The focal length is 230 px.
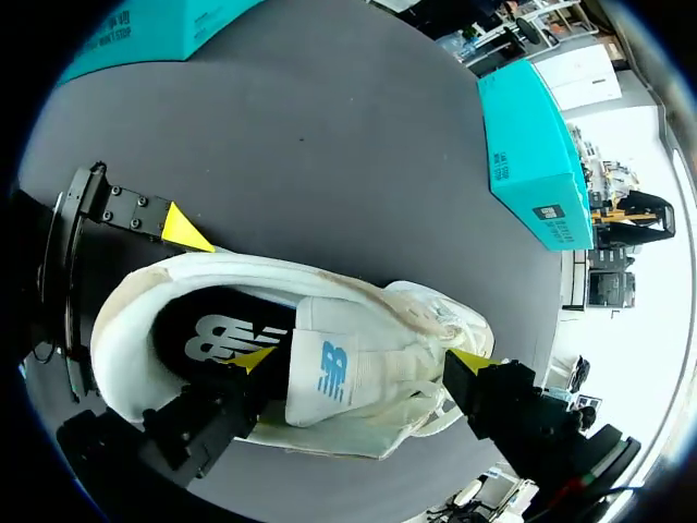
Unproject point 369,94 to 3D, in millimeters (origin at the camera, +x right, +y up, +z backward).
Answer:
(6, 190, -197)

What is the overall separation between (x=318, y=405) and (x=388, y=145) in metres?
0.226

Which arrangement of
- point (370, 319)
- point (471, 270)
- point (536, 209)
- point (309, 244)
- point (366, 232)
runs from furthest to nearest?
1. point (536, 209)
2. point (471, 270)
3. point (366, 232)
4. point (309, 244)
5. point (370, 319)

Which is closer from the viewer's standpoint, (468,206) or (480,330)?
(480,330)

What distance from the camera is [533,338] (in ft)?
1.360

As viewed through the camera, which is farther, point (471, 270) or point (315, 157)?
point (471, 270)

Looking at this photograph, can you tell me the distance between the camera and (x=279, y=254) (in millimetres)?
160

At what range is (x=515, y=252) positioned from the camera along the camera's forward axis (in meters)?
0.342

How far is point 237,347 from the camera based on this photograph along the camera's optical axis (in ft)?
0.360

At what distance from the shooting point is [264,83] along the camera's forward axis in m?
0.144

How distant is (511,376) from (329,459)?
21.4cm

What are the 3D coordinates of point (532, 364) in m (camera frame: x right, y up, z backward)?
(0.432, -0.247, -0.433)

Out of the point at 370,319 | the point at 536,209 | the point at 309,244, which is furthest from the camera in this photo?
the point at 536,209

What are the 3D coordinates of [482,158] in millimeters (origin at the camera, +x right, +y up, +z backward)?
(189, 174, -297)

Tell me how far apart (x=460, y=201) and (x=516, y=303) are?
234 millimetres

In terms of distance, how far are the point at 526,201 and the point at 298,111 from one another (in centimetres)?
34.0

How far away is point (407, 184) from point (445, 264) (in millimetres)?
97

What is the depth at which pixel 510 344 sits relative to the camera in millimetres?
342

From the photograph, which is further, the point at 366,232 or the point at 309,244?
the point at 366,232

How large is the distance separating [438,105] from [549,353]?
0.775 metres

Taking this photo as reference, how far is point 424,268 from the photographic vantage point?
0.228 metres

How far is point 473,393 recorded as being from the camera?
74 mm

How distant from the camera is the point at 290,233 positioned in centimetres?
16.4
